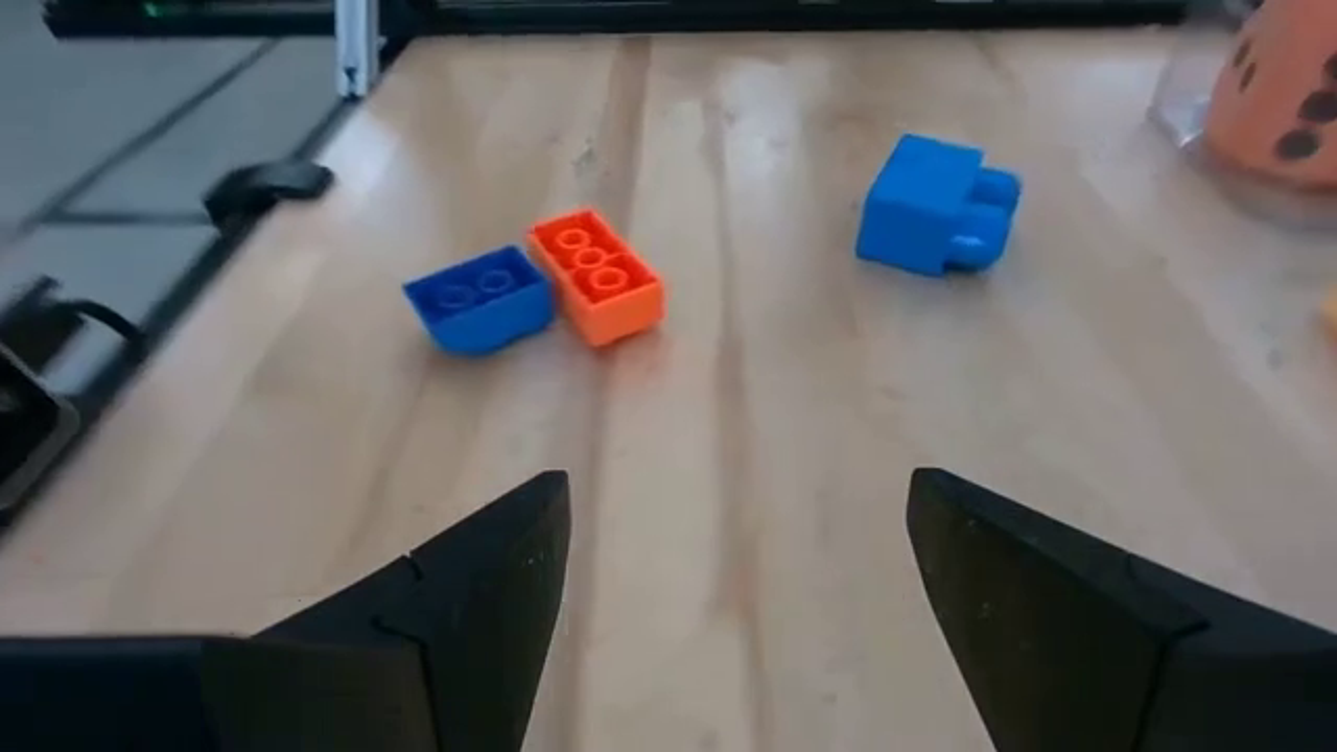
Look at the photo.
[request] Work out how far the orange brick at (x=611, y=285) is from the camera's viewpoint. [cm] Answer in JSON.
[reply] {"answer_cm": 26.8}
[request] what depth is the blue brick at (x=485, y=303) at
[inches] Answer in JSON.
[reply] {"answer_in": 10.2}
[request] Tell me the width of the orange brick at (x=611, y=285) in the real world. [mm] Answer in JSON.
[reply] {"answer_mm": 35}
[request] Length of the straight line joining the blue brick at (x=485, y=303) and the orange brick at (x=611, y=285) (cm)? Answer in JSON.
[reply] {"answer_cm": 4.9}
